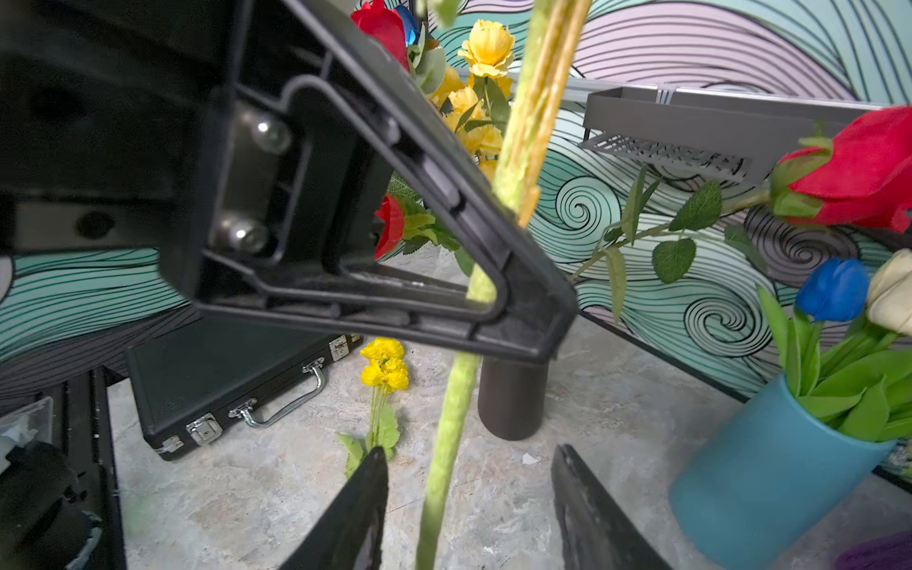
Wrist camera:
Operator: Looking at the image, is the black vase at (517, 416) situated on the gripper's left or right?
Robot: Right
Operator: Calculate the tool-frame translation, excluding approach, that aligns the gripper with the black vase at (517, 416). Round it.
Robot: 0.07 m right and 0.26 m down
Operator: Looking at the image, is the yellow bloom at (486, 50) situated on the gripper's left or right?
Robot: Right
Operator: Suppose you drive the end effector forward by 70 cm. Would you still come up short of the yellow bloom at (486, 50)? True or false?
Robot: False
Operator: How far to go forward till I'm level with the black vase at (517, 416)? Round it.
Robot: 0.25 m
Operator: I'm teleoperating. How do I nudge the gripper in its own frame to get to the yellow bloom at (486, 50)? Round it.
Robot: 0.02 m right, 0.14 m up and 0.31 m forward
